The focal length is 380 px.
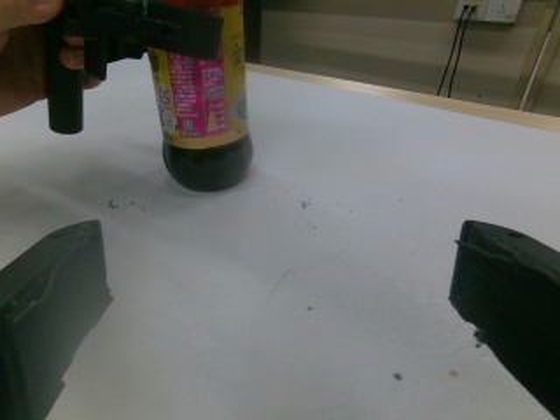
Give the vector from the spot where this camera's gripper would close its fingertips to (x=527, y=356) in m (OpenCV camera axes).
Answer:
(0.049, 0.021, -0.036)

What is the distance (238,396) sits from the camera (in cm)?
14.4

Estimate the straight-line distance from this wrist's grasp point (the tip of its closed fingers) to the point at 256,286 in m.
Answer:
0.09

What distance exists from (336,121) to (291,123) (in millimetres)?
44

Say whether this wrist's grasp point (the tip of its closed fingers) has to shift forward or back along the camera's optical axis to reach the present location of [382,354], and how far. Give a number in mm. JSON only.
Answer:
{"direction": "forward", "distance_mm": 48}

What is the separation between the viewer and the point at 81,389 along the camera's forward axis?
0.14 meters

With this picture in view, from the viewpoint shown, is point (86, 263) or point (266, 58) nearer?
point (86, 263)

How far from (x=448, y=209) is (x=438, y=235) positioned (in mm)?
31

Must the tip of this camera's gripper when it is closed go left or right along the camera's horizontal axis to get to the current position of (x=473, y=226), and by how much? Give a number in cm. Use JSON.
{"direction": "right", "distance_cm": 4.4}

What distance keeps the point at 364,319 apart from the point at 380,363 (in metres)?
0.02

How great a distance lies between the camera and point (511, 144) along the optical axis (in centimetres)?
32.8

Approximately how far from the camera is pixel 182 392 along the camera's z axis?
0.14 metres

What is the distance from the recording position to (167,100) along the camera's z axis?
0.744 ft

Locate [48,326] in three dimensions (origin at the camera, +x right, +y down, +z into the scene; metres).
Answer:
(-0.040, 0.020, 0.062)

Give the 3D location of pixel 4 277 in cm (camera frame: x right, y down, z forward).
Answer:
(-4.7, 1.2, 6.1)

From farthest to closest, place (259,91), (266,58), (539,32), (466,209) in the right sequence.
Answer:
(266,58)
(539,32)
(259,91)
(466,209)

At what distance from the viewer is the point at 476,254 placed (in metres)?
0.09

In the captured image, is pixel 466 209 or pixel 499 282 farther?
pixel 466 209

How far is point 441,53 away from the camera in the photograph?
1.37 metres

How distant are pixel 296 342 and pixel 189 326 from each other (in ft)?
0.16

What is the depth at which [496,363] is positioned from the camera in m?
0.16

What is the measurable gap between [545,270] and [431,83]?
5.025ft

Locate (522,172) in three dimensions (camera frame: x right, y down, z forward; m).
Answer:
(0.173, -0.027, 0.290)

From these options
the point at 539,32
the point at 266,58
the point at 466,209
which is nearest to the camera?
the point at 466,209

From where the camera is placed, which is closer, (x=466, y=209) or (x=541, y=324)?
(x=541, y=324)

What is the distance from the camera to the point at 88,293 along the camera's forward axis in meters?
0.08

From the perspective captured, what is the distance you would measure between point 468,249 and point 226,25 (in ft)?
0.59
